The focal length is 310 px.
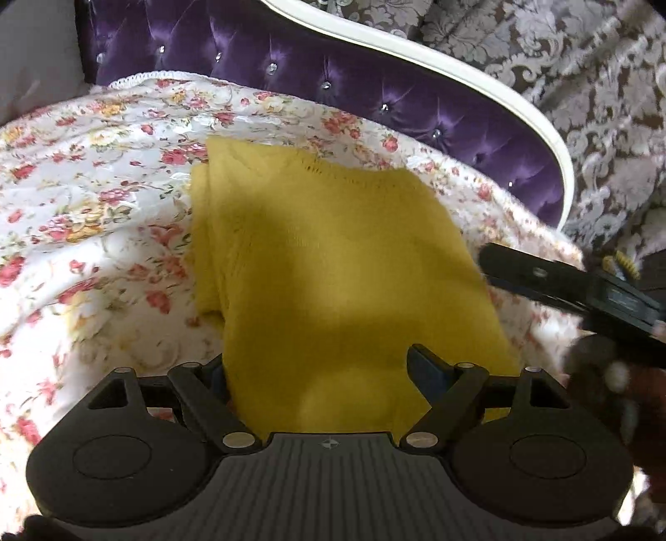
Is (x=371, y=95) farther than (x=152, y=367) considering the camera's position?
Yes

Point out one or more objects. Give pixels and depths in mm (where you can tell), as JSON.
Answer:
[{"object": "floral bedspread", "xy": [96, 217], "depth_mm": 163}, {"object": "purple tufted chaise", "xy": [291, 79], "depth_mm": 415}, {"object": "mustard-yellow knitted garment", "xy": [333, 271]}]

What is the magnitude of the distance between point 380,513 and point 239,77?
529 mm

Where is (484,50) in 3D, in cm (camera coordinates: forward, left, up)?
(37.7, -26.9, 39.1)

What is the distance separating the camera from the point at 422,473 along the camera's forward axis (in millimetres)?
51

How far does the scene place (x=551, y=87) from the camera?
1.366ft

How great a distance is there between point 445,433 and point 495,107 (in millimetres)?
561

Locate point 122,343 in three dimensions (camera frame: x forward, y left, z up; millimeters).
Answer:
(120, 96, -31)

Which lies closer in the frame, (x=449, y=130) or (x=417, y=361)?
(x=417, y=361)

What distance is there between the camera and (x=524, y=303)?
11.27 inches

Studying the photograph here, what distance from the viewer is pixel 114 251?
15.2cm

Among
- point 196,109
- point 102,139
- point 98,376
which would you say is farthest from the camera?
point 196,109

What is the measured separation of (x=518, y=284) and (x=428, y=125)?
40.1cm

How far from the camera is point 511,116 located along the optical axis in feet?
1.415

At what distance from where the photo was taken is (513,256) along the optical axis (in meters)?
0.145

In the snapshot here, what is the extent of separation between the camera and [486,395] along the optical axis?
8.3cm

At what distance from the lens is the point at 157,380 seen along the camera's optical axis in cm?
8.4

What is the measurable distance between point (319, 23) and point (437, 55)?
0.654ft
